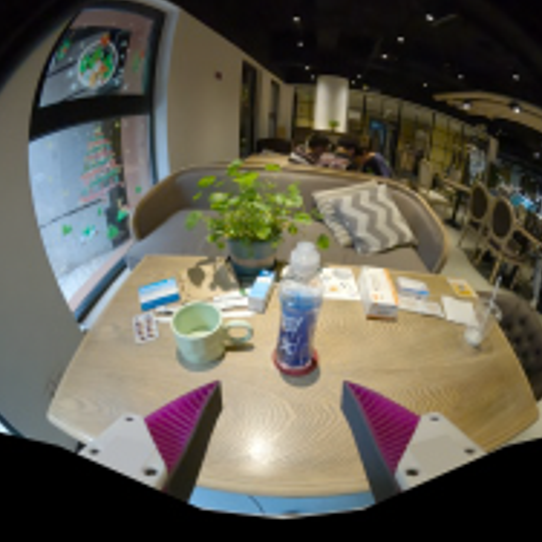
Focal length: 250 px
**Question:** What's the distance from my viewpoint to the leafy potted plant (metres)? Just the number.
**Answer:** 0.594

